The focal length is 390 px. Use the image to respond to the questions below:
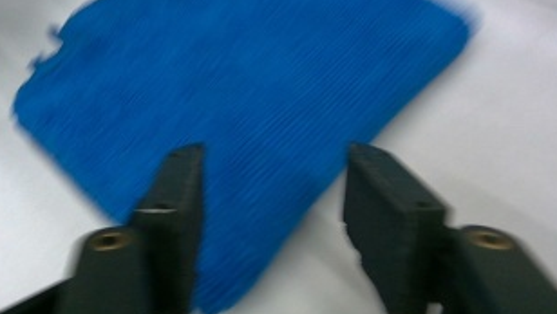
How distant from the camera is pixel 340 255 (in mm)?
137

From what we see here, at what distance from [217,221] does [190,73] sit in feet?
0.288

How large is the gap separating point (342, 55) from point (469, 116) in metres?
0.056

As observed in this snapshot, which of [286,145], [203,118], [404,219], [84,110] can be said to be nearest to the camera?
[404,219]

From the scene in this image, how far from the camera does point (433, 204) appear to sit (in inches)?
2.79

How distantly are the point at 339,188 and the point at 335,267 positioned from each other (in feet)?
0.088

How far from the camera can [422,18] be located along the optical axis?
180 millimetres

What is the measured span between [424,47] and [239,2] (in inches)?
3.62

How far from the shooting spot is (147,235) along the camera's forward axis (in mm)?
67

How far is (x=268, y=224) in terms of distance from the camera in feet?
0.395

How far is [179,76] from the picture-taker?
7.21 inches

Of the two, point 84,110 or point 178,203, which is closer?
point 178,203

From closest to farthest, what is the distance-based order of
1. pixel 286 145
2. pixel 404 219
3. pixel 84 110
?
pixel 404 219
pixel 286 145
pixel 84 110

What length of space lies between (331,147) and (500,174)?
0.198ft

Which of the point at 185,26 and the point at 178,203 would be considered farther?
the point at 185,26

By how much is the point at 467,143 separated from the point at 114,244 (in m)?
0.133

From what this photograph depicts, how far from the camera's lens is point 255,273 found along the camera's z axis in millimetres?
125

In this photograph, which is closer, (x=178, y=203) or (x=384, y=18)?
(x=178, y=203)

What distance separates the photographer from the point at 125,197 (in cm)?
15.3

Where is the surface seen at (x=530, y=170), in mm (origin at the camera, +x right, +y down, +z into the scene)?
(87, 5, 144)

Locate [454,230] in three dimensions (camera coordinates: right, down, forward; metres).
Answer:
(0.031, 0.013, 0.072)

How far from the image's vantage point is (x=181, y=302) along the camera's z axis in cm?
6.9

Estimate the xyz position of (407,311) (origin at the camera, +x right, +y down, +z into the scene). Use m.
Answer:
(0.023, 0.028, 0.074)
